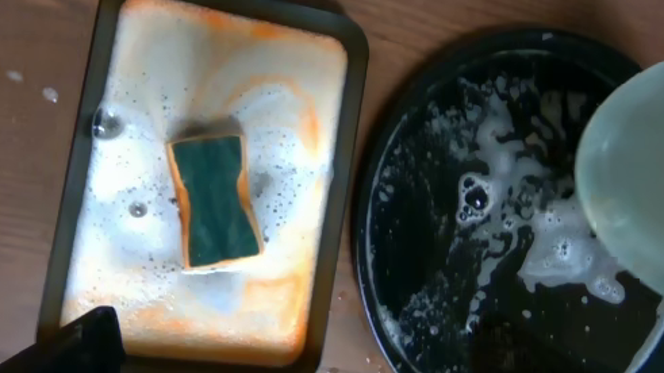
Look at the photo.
Along the camera's viewing axis, the soapy tray at [145, 257] is 30.4 cm out.
From where the picture was taken, the green sponge at [215, 196] is about 29.8 cm away.
The point at [428, 330] sits 37.7 cm from the camera.
distance from the soapy tray at [145, 257] to the green sponge at [215, 196] is roughly 6.9 cm
